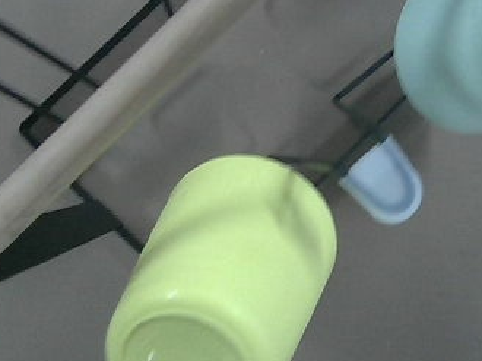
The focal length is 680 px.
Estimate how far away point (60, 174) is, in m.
0.207
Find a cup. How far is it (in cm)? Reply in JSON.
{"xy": [221, 294], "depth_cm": 21.8}
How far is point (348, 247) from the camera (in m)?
0.374
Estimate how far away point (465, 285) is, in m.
0.374
